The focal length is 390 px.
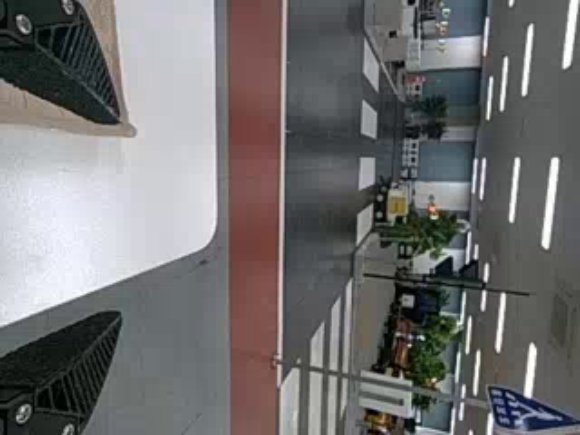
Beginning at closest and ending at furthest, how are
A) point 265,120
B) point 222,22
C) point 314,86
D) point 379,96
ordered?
1. point 222,22
2. point 265,120
3. point 314,86
4. point 379,96

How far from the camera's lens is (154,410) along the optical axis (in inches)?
68.19

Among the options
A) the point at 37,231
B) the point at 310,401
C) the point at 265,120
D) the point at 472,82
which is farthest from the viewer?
the point at 472,82

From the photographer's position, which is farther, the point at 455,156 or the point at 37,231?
the point at 455,156

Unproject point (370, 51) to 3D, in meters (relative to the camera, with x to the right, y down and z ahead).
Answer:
(1.405, -2.916, 6.935)

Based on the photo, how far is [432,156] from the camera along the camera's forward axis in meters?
14.046

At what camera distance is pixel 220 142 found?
2130 mm

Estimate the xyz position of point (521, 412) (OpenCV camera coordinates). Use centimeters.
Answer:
(145.3, 122.9, 252.6)

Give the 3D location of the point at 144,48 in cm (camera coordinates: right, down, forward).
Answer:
(-13.4, -15.5, 35.2)

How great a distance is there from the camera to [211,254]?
83.34 inches

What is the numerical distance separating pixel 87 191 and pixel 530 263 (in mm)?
7446

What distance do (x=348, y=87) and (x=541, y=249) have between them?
374.0cm

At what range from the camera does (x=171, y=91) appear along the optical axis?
392 millimetres

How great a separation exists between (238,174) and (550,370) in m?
5.112

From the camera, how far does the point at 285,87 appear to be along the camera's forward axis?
3.073 meters

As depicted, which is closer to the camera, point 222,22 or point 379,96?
point 222,22

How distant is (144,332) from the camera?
1.622 metres

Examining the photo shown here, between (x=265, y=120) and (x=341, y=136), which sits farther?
(x=341, y=136)

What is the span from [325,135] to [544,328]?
413.8cm

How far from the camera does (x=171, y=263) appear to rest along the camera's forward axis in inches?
70.28

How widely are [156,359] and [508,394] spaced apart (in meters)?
2.352

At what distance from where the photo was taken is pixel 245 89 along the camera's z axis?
2395 mm

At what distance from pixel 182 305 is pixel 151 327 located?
240 mm
